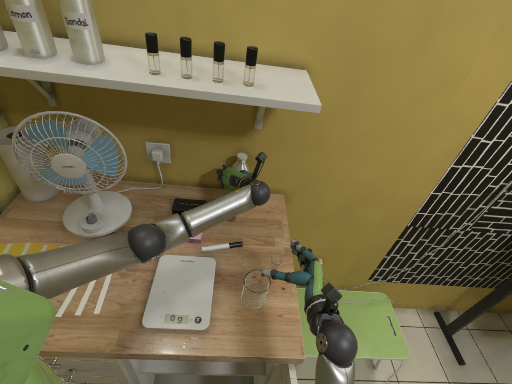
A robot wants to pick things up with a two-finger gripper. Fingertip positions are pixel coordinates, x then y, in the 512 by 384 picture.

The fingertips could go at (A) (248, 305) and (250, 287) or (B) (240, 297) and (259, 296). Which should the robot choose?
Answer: A

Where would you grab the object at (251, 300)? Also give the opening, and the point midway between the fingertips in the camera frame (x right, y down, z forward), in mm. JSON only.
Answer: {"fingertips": [[238, 291], [269, 300]], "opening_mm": 87, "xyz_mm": [-5, 278, 757]}

